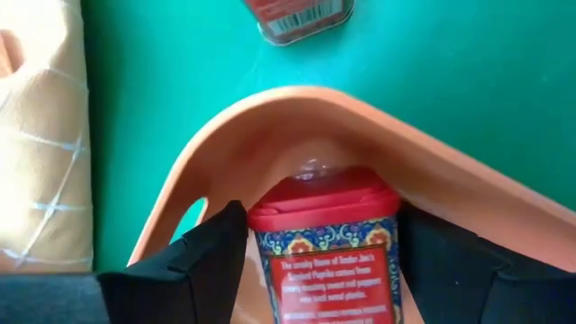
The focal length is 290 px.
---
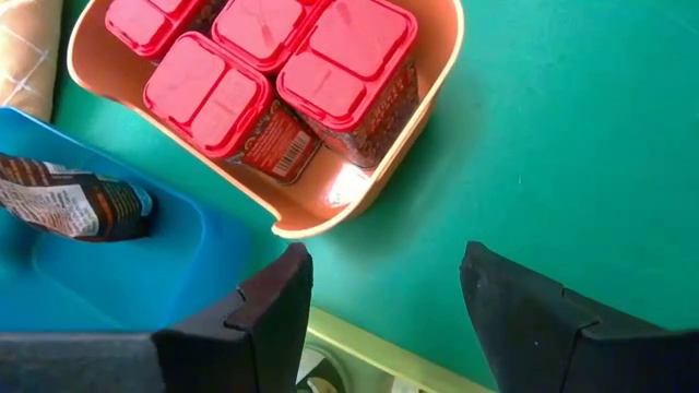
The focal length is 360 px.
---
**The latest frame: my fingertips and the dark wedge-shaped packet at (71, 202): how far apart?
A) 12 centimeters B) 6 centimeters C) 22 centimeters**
C)

